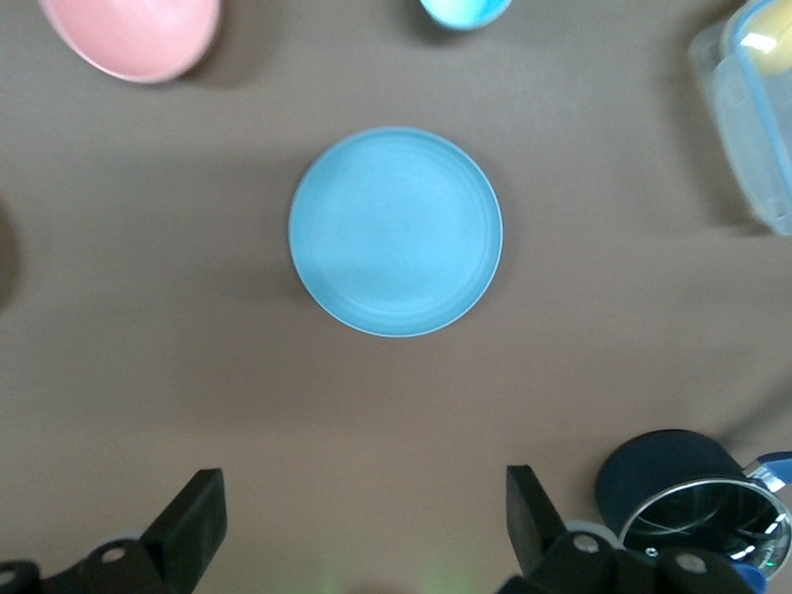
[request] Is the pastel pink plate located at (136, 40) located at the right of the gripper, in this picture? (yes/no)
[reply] No.
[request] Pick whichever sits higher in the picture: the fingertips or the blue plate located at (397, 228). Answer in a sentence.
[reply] The blue plate located at (397, 228) is higher in the picture.
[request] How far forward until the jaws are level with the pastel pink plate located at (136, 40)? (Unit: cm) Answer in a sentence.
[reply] In the pointing direction, the distance still to close between the jaws and the pastel pink plate located at (136, 40) is 27.1 cm.
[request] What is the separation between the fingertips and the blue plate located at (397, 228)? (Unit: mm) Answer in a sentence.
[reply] The straight-line distance between the gripper tips and the blue plate located at (397, 228) is 327 mm.
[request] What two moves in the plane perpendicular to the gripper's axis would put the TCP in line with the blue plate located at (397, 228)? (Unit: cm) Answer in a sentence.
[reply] It's 1.2 cm to the right and 9.2 cm up in the gripper's frame.
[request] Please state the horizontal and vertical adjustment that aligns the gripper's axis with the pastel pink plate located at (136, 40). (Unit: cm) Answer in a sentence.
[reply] It's 20.9 cm to the left and 25.0 cm up in the gripper's frame.
